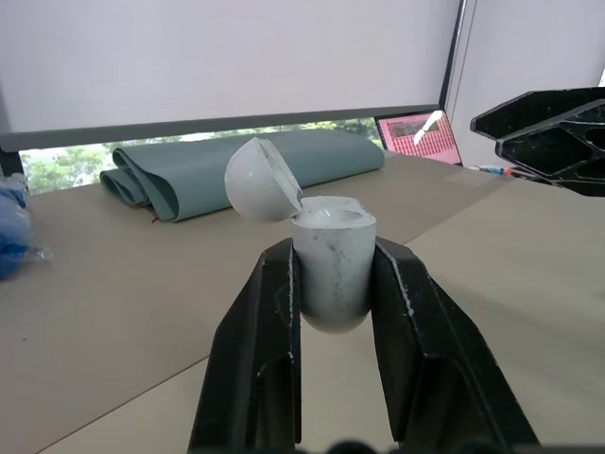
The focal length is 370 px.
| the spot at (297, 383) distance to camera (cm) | 6 |
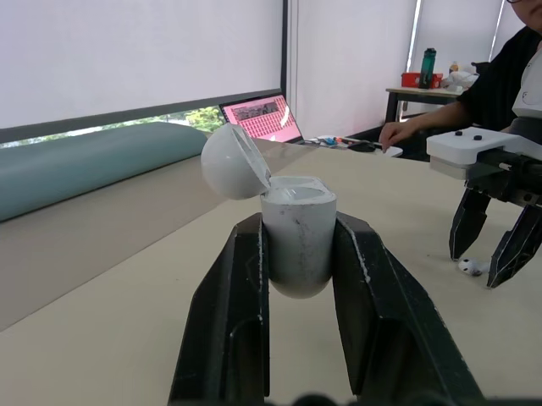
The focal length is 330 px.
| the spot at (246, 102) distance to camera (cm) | 112 |
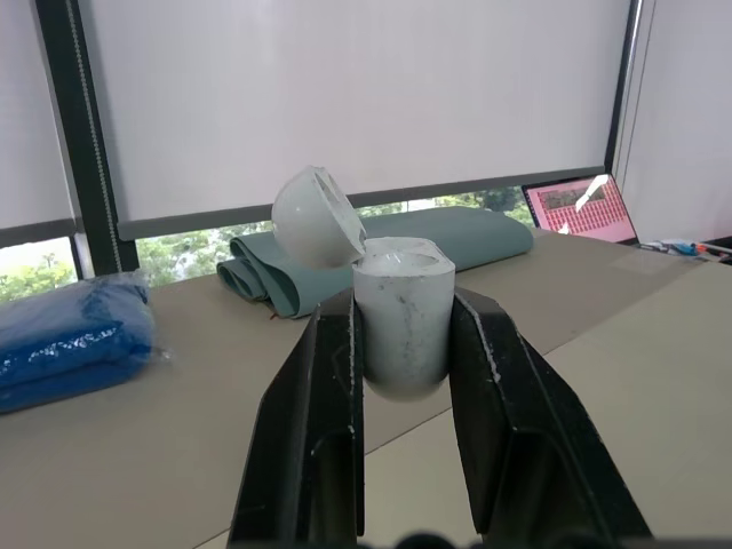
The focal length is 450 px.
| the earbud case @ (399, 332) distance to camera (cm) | 8 |
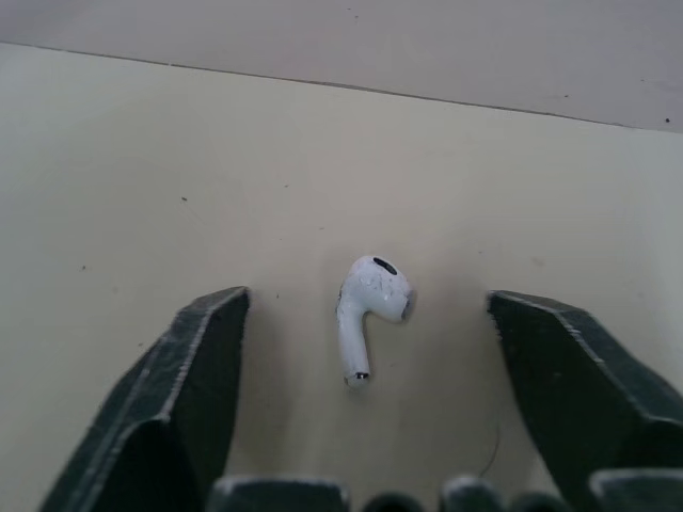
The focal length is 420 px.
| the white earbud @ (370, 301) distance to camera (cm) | 10 |
